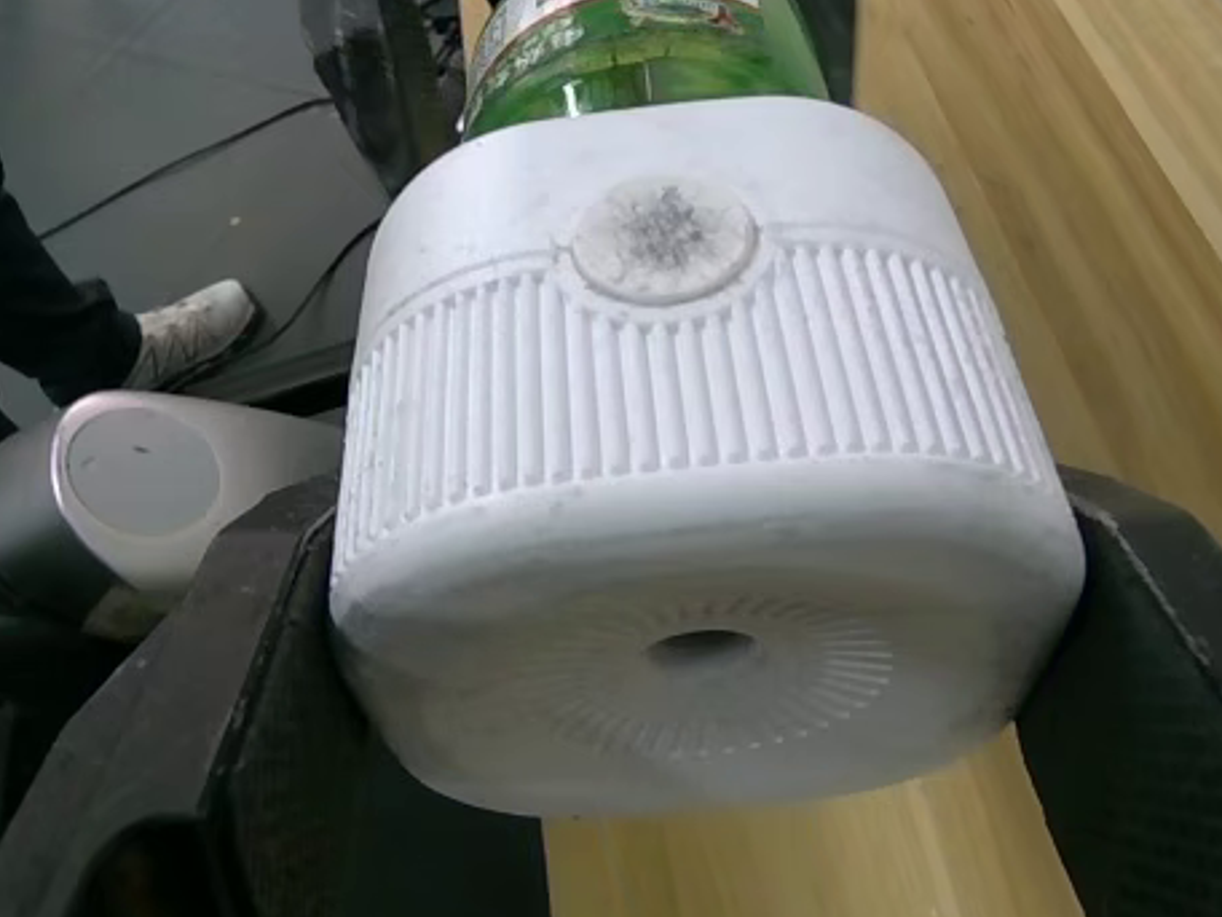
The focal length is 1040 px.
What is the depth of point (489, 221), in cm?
8.1
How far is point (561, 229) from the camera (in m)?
0.078
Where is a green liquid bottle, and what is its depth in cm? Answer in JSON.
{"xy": [649, 17], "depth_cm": 11.1}
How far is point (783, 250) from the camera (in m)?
0.075
